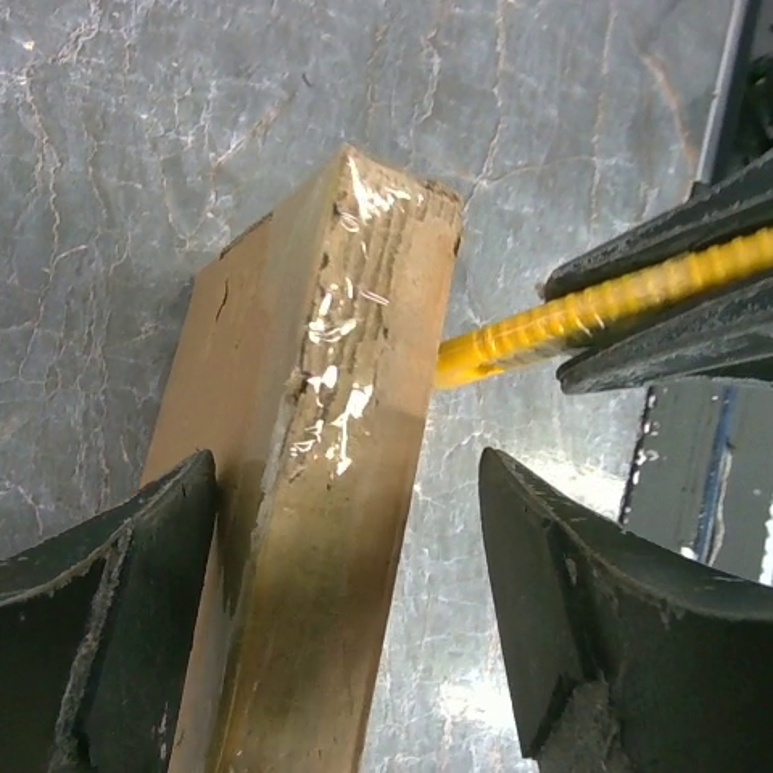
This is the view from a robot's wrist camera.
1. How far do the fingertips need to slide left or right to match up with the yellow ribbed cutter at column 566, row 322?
4.6 cm right, roughly.
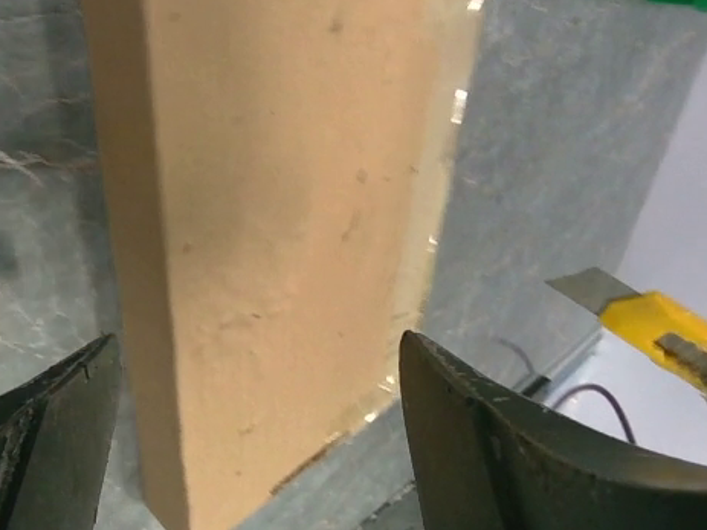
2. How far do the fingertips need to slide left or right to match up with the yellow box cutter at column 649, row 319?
12.8 cm right, roughly.
